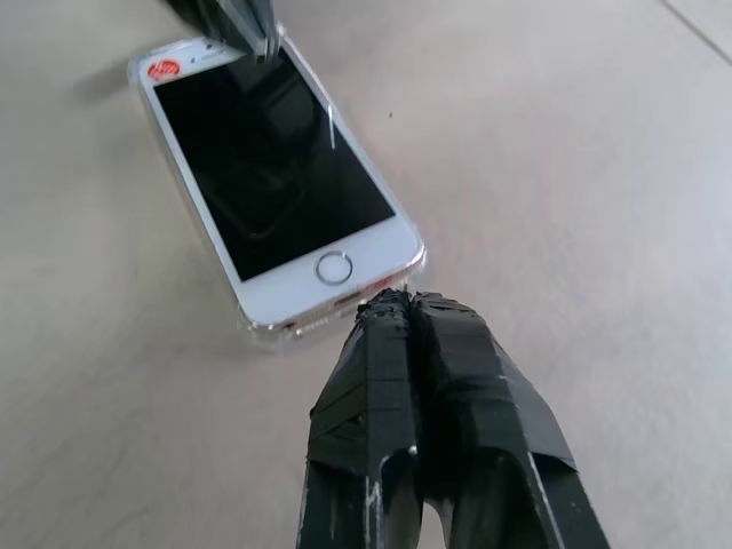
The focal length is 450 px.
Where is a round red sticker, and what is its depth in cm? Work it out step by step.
Position in the image: (168, 68)
Edges: (149, 69), (180, 69)
Span in the image = 180 − 149 = 31 px
True span ≈ 1.2 cm
Depth = focal length × true span / span in the image = 450 × 1.2 / 31 = 17.4 cm
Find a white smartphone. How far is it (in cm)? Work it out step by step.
Position in the image: (305, 225)
Edges: (195, 208), (350, 133)
Span in the image = √((350 − 195)² + (208 − 133)²) = 172 px
True span ≈ 6.0 cm
Depth = focal length × true span / span in the image = 450 × 6.0 / 172 = 15.7 cm
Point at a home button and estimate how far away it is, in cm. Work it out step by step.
Position in the image: (334, 268)
Edges: (316, 268), (352, 268)
Span in the image = 352 − 316 = 36 px
True span ≈ 1.1 cm
Depth = focal length × true span / span in the image = 450 × 1.1 / 36 = 13.8 cm
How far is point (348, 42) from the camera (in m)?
0.183
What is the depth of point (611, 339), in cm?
13.5
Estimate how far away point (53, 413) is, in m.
0.122
